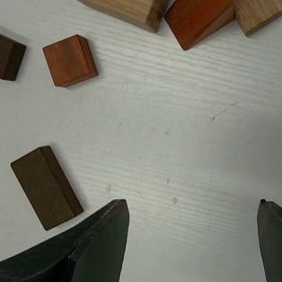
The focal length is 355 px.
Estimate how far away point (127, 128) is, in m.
0.265
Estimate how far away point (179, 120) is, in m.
0.258
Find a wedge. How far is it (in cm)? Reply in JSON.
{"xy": [200, 10], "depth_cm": 22.3}
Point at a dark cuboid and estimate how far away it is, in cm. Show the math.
Position in the image: (46, 188)
Edges: (28, 152), (65, 222)
Apparent span = √((65 − 28)² + (222 − 152)²) = 79 px
Actual span ≈ 5.9 cm
Depth = focal length × actual span / apparent span = 355 × 5.9 / 79 = 26.5 cm
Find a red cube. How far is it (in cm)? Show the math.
Position in the image: (70, 60)
Edges: (62, 39), (78, 83)
Apparent span = √((78 − 62)² + (83 − 39)²) = 47 px
Actual span ≈ 3.2 cm
Depth = focal length × actual span / apparent span = 355 × 3.2 / 47 = 24.2 cm
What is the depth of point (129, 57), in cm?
25.7
